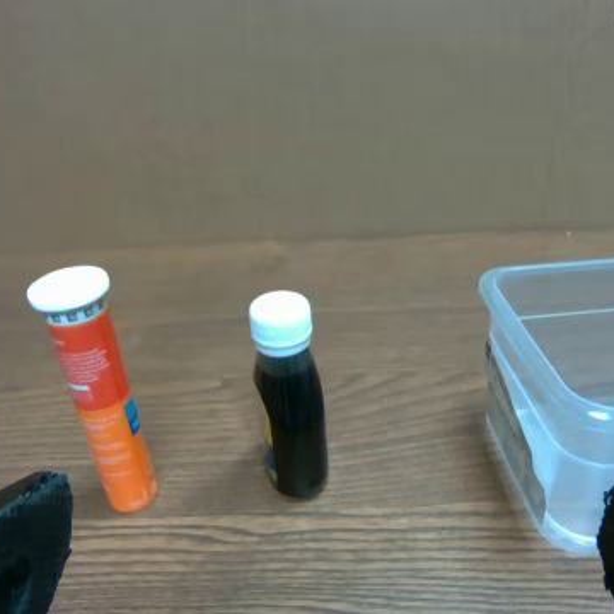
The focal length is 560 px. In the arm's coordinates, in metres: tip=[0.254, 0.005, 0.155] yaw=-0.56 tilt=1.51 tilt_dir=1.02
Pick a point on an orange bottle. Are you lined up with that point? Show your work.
Orange bottle: at (65, 295)
Going straight down, the gripper lands: below the picture
Gap right in the picture ≈ -0.118 m
Gap up in the picture ≈ 0.142 m
Picture right, in the arm's axes = (cos(yaw), sin(yaw)) = (cos(-0.56), sin(-0.56)) = (0.847, -0.531)
Picture up, in the arm's axes = (-sin(yaw), cos(yaw)) = (0.531, 0.847)
Move = gap right × picture right + gap up × picture up = -0.118 × (0.847, -0.531) + 0.142 × (0.531, 0.847) = (-0.025, 0.183) m
New position = tip + move = (0.254, 0.005) + (-0.025, 0.183) = (0.229, 0.188) m
Distance to move = √((-0.025)² + 0.183²) = 0.185 m
Lined up (within 0.02 m)? 0.185 ≥ 0.02, so no
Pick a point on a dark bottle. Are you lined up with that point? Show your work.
Dark bottle: at (285, 372)
Going straight down, the gripper lands: below the picture
Gap right in the picture ≈ -0.026 m
Gap up in the picture ≈ 0.151 m
Picture right, in the arm's axes = (cos(yaw), sin(yaw)) = (cos(-0.56), sin(-0.56)) = (0.847, -0.531)
Picture up, in the arm's axes = (-sin(yaw), cos(yaw)) = (0.531, 0.847)
Move = gap right × picture right + gap up × picture up = -0.026 × (0.847, -0.531) + 0.151 × (0.531, 0.847) = (0.058, 0.142) m
New position = tip + move = (0.254, 0.005) + (0.058, 0.142) = (0.312, 0.147) m
Distance to move = √(0.058² + 0.142²) = 0.153 m
Lined up (within 0.02 m)? 0.153 ≥ 0.02, so no
